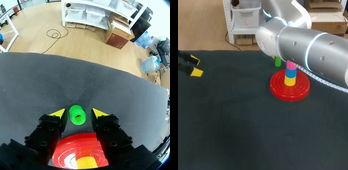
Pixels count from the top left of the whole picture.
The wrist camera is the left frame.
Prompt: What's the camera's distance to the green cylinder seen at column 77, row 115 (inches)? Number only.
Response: 4

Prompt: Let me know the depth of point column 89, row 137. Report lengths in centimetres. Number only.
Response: 13

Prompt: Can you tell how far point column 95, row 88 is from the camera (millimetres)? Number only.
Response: 169

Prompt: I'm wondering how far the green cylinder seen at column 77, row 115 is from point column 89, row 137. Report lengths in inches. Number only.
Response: 3

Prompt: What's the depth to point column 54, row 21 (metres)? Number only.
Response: 1.04

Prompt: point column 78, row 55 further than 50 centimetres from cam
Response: yes

